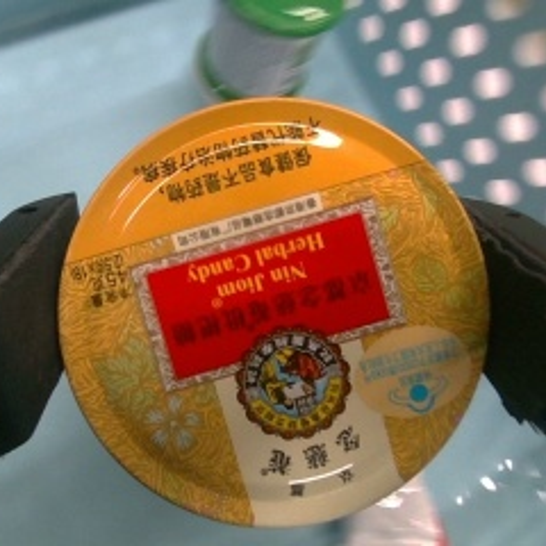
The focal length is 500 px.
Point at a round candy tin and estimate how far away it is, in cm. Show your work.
Location: (274, 290)
Edges: (60, 311), (487, 311)
Size in the image = 487 - 60 = 427 px
Actual size ≈ 6.5 cm
Distance = focal length * actual size / size in the image = 500 * 6.5 / 427 = 7.6 cm
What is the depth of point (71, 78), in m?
0.177
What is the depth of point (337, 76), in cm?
19.5
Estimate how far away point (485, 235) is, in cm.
8.1
